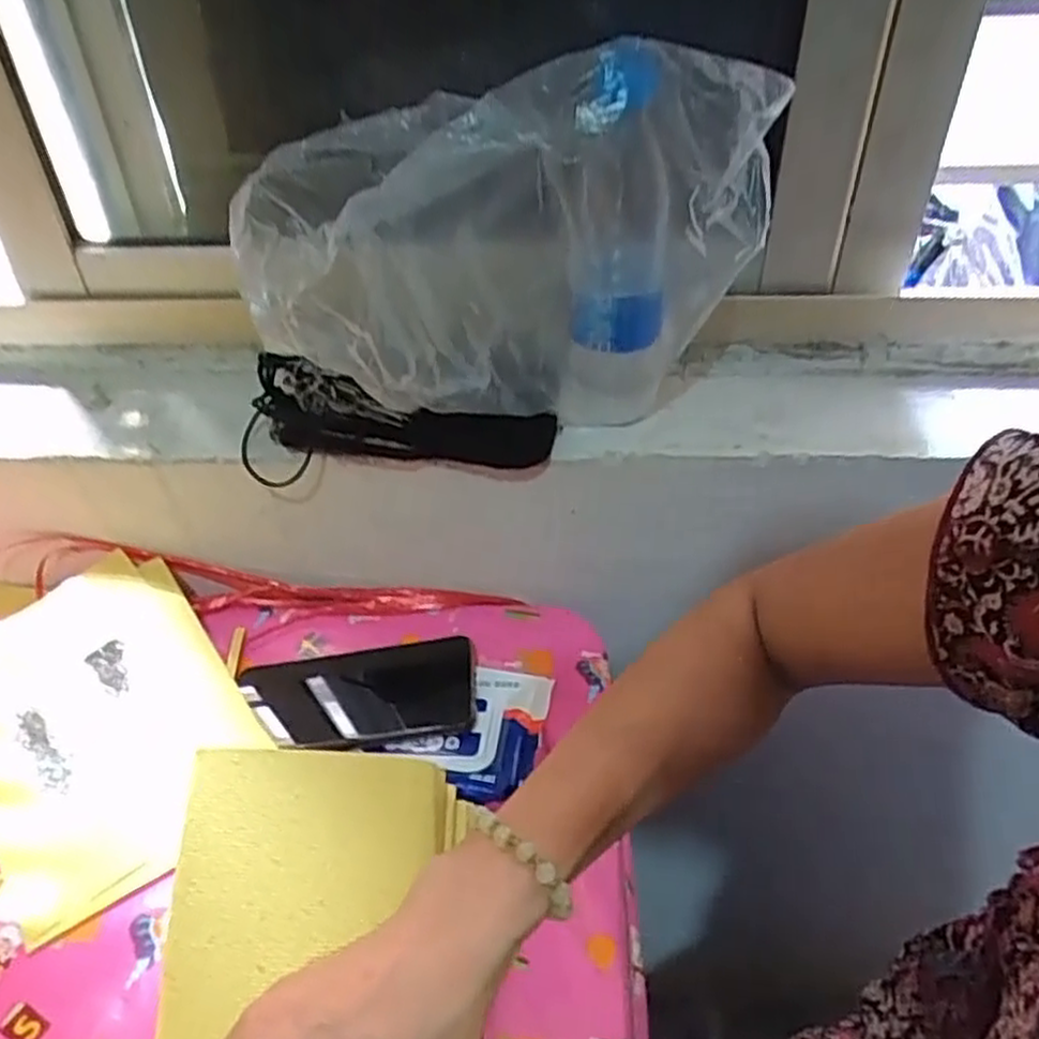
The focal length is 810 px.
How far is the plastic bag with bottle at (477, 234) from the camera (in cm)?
50.5
